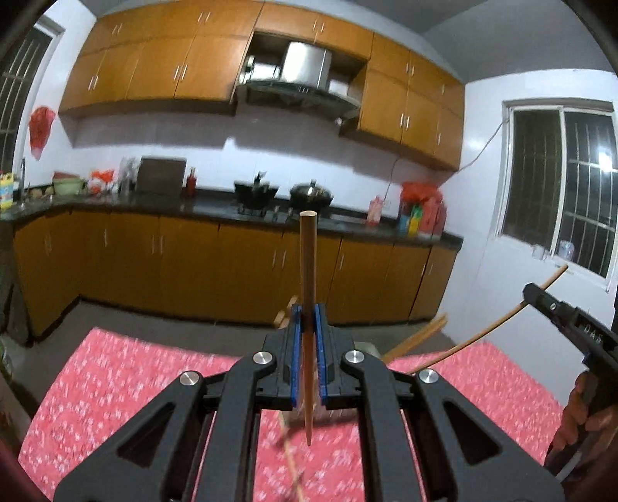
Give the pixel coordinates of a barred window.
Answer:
[560, 185]

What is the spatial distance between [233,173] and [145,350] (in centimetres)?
159.3

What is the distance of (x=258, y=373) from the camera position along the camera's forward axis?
6.9 cm

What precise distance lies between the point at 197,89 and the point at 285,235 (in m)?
1.146

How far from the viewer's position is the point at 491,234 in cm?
150.8

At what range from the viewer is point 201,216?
123.5cm

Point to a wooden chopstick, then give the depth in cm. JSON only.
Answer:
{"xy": [308, 263], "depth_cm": 10.0}

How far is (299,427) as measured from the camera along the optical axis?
314 millimetres

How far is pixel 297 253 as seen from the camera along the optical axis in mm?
1448

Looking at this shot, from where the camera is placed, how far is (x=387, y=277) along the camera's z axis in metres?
1.678

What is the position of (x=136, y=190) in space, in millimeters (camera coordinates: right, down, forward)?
(-1346, -476, 1470)

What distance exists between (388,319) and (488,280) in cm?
89.3

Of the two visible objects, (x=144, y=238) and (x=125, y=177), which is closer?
(x=144, y=238)

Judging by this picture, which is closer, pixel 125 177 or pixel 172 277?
pixel 172 277

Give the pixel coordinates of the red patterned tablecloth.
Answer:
(116, 379)

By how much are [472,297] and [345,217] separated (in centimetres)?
130.5

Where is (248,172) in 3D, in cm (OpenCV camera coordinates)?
(-46.7, -61.7, 175.4)

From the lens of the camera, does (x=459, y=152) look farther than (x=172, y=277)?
Yes

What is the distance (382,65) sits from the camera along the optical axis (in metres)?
1.380

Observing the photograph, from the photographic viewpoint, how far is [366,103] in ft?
4.795
